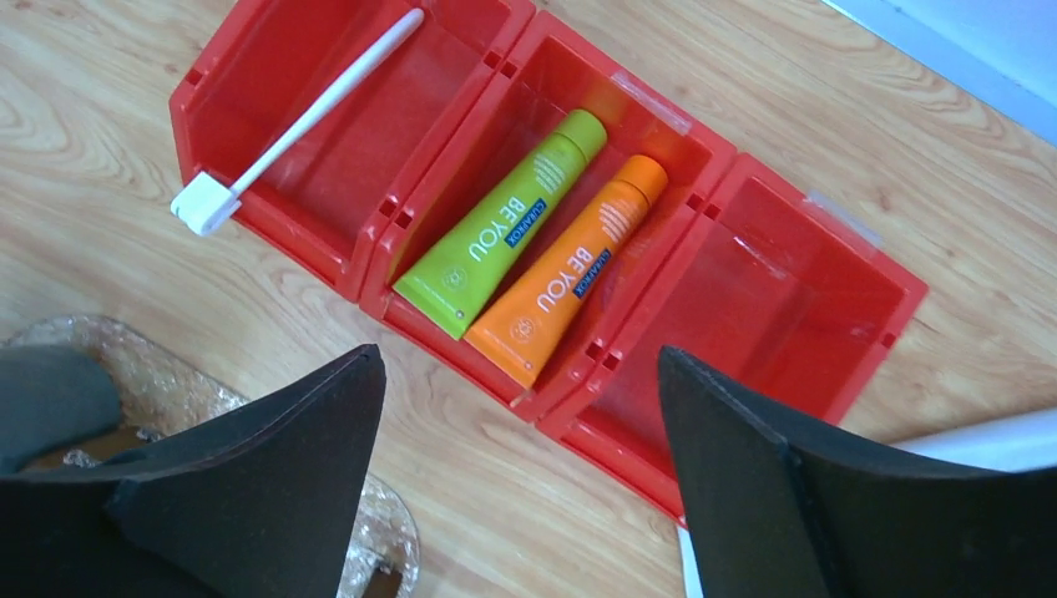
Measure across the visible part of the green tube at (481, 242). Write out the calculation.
True size ~ 14.8 cm
Endpoints: (425, 314), (585, 111)
Apparent size = sqrt((585 - 425)**2 + (314 - 111)**2) = 258 px
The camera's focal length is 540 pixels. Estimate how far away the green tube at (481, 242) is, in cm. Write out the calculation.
Depth = focal length * true size / apparent size = 540 * 14.8 / 258 = 31.0 cm
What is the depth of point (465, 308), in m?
0.29
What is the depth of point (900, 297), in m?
0.27
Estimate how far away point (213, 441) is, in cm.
8.3
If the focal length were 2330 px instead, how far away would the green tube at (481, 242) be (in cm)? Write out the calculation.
Depth = focal length * true size / apparent size = 2330 * 14.8 / 258 = 133.7 cm
